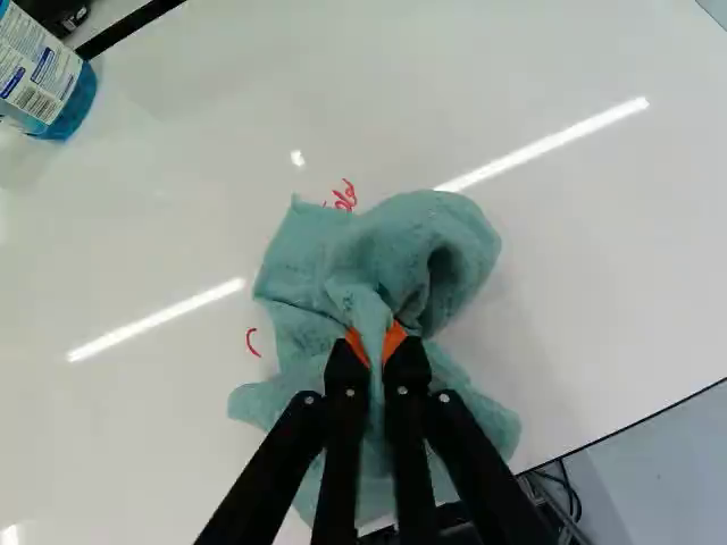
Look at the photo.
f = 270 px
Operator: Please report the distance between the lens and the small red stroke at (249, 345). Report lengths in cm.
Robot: 22.6 centimeters
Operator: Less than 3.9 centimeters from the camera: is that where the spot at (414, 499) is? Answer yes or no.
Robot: No
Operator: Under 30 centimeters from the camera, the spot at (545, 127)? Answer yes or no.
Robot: Yes
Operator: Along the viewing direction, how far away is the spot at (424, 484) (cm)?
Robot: 9.0 centimeters
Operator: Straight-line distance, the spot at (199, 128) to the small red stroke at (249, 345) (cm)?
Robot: 23.6 centimeters
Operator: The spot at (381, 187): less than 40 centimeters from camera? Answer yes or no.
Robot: Yes
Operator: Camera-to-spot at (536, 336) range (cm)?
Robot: 19.6 centimeters
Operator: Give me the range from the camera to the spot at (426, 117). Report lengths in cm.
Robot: 24.6 centimeters
